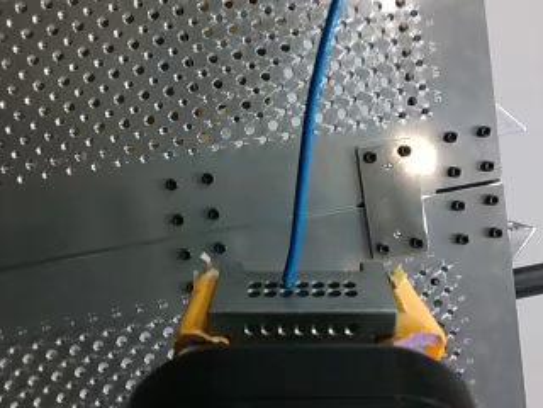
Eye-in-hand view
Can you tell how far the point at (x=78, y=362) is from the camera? 44.6 cm.
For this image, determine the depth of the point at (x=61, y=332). 44.3 cm.
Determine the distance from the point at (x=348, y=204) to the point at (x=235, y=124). 11.8 cm.
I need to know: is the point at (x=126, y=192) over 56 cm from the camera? No.
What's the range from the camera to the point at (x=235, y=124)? 43.0 cm.
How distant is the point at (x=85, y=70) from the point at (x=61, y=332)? 21.9 cm.
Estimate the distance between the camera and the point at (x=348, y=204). 44.0 cm.
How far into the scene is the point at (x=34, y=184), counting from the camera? 42.9 cm.
